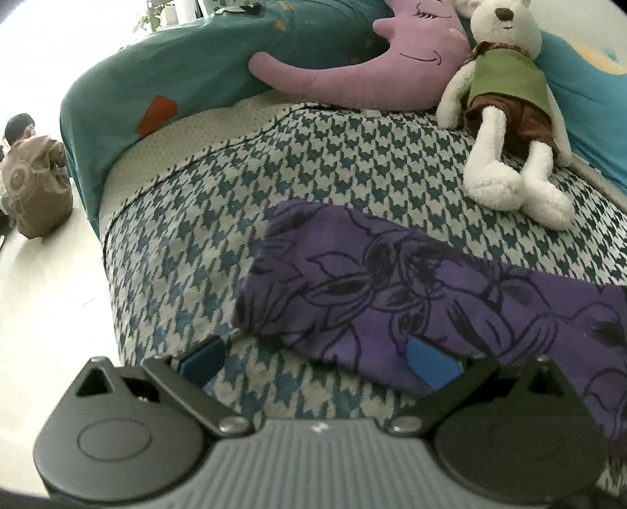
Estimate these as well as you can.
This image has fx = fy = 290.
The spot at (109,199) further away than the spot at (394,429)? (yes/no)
yes
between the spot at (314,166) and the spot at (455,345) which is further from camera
spot at (314,166)
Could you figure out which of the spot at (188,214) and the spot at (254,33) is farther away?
spot at (254,33)
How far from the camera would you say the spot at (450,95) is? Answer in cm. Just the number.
29.0
